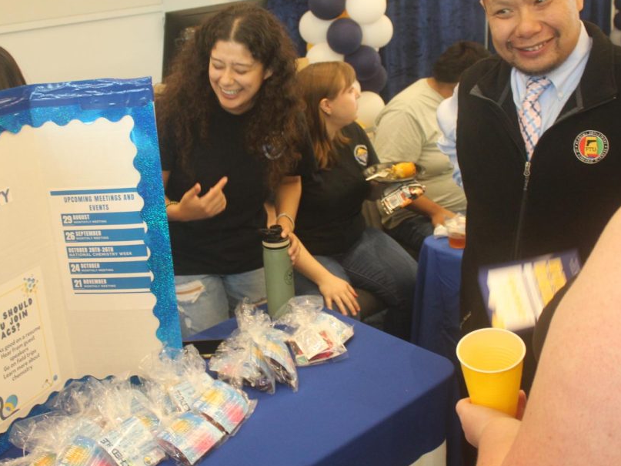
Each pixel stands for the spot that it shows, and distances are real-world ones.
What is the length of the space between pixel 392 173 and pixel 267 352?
1.84 meters

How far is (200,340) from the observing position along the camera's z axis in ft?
5.07

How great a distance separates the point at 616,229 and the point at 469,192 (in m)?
1.20

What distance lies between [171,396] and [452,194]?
2435mm

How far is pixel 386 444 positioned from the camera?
134cm

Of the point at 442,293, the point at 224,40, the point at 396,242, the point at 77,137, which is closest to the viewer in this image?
the point at 77,137

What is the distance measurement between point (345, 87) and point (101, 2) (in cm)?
203

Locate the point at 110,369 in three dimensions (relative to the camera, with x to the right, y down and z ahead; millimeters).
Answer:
(-384, 261, 1315)

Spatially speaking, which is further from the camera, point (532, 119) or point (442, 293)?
point (442, 293)

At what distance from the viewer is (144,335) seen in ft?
4.24

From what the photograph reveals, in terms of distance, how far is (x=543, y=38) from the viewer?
1.66m

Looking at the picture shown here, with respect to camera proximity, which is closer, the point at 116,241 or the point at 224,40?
the point at 116,241

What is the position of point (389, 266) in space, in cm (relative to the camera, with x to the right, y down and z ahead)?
(34, 14, 301)

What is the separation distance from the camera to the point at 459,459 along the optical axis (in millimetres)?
1620

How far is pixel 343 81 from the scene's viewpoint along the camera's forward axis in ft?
9.83

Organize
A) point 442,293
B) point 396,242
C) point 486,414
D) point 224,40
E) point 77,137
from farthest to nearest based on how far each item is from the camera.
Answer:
point 396,242, point 442,293, point 224,40, point 77,137, point 486,414

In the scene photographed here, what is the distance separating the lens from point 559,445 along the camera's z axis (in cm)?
69

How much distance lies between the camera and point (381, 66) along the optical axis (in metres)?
4.64

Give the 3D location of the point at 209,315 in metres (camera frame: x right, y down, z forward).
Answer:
(-0.32, 0.26, 2.22)

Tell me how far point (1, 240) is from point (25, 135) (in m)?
0.18

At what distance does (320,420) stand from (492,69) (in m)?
1.03

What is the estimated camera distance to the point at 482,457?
2.83 feet

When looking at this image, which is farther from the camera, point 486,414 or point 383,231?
point 383,231
